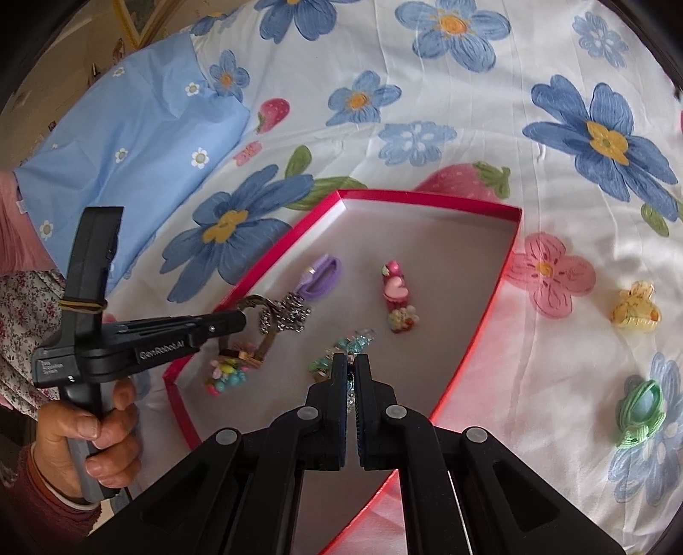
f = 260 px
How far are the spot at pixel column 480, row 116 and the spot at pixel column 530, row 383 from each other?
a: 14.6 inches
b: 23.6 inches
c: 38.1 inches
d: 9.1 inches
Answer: a
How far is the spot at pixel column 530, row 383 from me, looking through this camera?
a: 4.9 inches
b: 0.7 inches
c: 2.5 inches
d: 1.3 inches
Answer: a
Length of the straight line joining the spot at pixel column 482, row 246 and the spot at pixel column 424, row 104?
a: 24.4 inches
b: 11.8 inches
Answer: b
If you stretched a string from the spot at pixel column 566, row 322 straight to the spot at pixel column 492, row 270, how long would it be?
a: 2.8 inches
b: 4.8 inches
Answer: a
